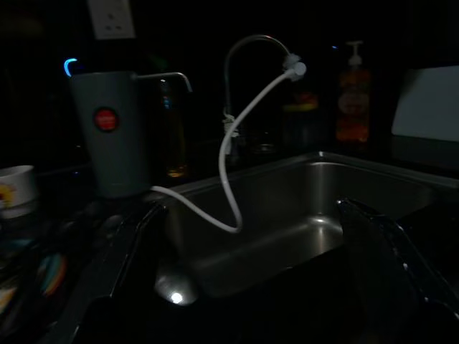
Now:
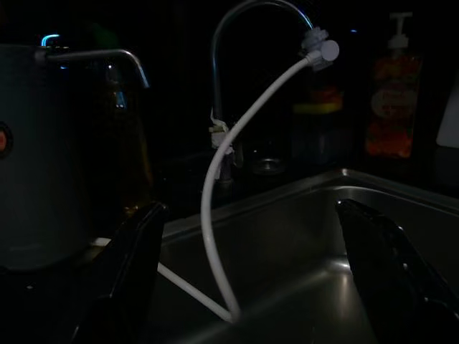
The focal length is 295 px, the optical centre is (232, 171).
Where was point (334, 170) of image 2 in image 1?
[313, 152]
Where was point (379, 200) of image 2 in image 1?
[342, 170]
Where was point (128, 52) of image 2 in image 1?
[181, 73]
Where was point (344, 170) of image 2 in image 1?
[321, 152]
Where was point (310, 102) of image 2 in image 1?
[294, 103]
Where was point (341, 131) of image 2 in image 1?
[318, 124]
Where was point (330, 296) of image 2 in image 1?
[309, 239]
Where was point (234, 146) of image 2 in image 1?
[239, 133]
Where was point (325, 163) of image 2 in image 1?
[306, 147]
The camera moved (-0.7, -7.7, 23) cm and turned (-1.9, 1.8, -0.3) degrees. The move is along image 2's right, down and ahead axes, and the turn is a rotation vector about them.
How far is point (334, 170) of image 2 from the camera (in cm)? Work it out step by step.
Match in image 1: (313, 152)
Lens distortion: small
Corrected for the turn = (313, 152) rotated by (1.9, -1.8, 0.3) degrees = (303, 143)
Parallax in x = 303 − 334 = -31 px
Pixels from centre = 303 − 232 = 71 px
Depth = (focal length × move right − pixels from centre × move ahead) / parallax = (295 × (-0.7) − 71 × 23) / (-31) = (-206.5 − 1633) / (-31) = -1839.5 / (-31) = 59.3 cm
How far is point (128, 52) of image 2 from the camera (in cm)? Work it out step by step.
Match in image 1: (181, 73)
Lens distortion: small
Corrected for the turn = (181, 73) rotated by (1.9, -1.8, 0.3) degrees = (171, 61)
Parallax in x = 171 − 128 = 43 px
Pixels from centre = 171 − 232 = -61 px
Depth = (focal length × move right − pixels from centre × move ahead) / parallax = (295 × (-0.7) − (-61) × 23) / 43 = (-206.5 − (-1403)) / 43 = 1196.5 / 43 = 27.8 cm
